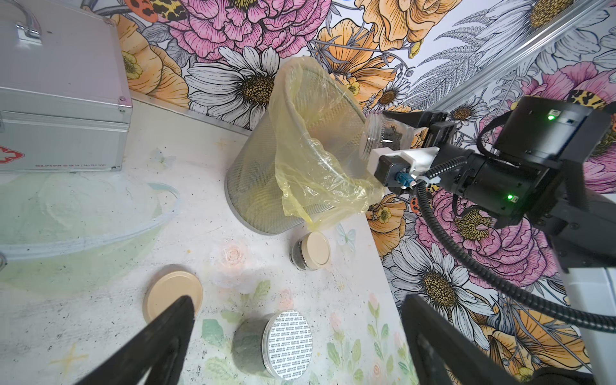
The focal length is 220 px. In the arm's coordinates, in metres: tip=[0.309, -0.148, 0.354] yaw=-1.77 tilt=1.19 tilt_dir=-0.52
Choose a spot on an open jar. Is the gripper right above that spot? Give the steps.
Open jar: pixel (379, 141)
Where the gripper would land: (154, 335)
Error right in the picture ≈ 0.208 m
Error up in the picture ≈ 0.264 m
Picture right, in the arm's axes = (cos(yaw), sin(yaw)) = (cos(-1.77), sin(-1.77)) = (-0.198, -0.980)
Picture up, in the arm's axes = (-sin(yaw), cos(yaw)) = (0.980, -0.198)
Move = error right · picture right + error up · picture up = 0.208 · (-0.198, -0.980) + 0.264 · (0.980, -0.198) = (0.218, -0.256) m
Goal = tip + move = (0.309, -0.148) + (0.218, -0.256) = (0.527, -0.404) m
Length of the move = √(0.218² + (-0.256)²) = 0.336 m
Lined up (within 0.02 m)? 0.336 ≥ 0.02, so no
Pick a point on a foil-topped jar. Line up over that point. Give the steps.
Foil-topped jar: pixel (276, 346)
Where the gripper would land: (154, 335)
Error right in the picture ≈ 0.138 m
Error up in the picture ≈ -0.013 m
Picture right, in the arm's axes = (cos(yaw), sin(yaw)) = (cos(-1.77), sin(-1.77)) = (-0.198, -0.980)
Picture up, in the arm's axes = (-sin(yaw), cos(yaw)) = (0.980, -0.198)
Move = error right · picture right + error up · picture up = 0.138 · (-0.198, -0.980) + (-0.013) · (0.980, -0.198) = (-0.040, -0.133) m
Goal = tip + move = (0.309, -0.148) + (-0.040, -0.133) = (0.269, -0.281) m
Length of the move = √((-0.040)² + (-0.133)²) = 0.139 m
Lined up before moving (within 0.02 m)? 0.139 ≥ 0.02, so no
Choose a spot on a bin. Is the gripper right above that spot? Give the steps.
Bin: pixel (267, 174)
Where the gripper would land: (154, 335)
Error right in the picture ≈ 0.076 m
Error up in the picture ≈ 0.224 m
Picture right, in the arm's axes = (cos(yaw), sin(yaw)) = (cos(-1.77), sin(-1.77)) = (-0.198, -0.980)
Picture up, in the arm's axes = (-sin(yaw), cos(yaw)) = (0.980, -0.198)
Move = error right · picture right + error up · picture up = 0.076 · (-0.198, -0.980) + 0.224 · (0.980, -0.198) = (0.204, -0.119) m
Goal = tip + move = (0.309, -0.148) + (0.204, -0.119) = (0.513, -0.267) m
Length of the move = √(0.204² + (-0.119)²) = 0.236 m
Lined up (within 0.02 m)? 0.236 ≥ 0.02, so no
